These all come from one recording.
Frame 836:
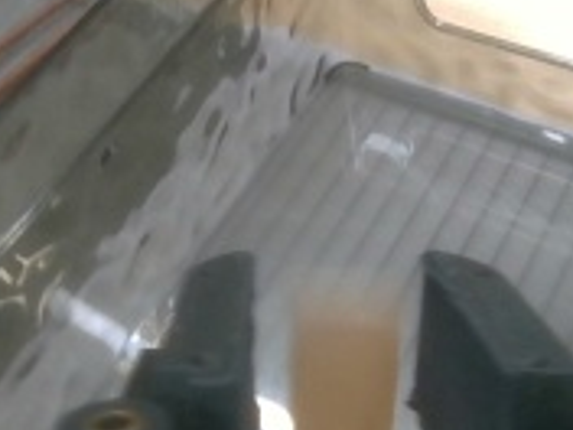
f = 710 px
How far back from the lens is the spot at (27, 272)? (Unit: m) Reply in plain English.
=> Estimated at 0.174 m.
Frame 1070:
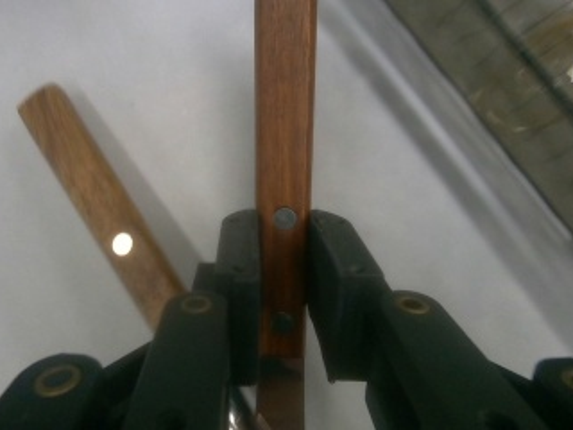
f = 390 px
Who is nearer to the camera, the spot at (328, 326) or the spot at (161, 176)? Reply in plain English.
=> The spot at (328, 326), by the look of it.
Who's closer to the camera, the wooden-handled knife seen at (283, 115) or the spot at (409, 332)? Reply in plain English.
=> The spot at (409, 332), I think.
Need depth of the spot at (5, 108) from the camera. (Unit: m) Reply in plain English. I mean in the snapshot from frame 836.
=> About 0.188 m from the camera.
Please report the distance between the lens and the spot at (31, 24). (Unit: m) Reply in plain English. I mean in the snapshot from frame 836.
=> Somewhere near 0.321 m.
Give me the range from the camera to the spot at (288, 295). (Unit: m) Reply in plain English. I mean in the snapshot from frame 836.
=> 0.230 m from the camera.
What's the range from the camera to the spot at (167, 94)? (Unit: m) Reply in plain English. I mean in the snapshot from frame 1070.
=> 0.134 m, roughly.
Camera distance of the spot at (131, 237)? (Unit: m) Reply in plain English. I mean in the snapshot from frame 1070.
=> Depth: 0.115 m.
